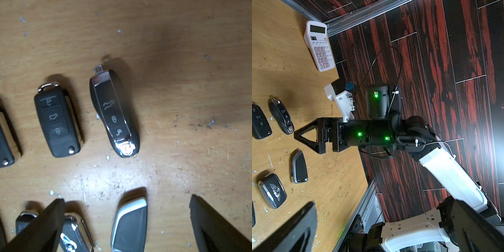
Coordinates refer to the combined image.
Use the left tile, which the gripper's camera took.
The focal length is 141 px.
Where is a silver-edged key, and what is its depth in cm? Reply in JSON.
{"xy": [129, 224], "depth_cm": 15.3}
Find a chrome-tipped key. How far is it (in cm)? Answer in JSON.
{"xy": [113, 113], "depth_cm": 12.2}
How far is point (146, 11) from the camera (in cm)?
11.9
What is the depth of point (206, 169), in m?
0.14
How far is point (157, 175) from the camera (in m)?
0.15
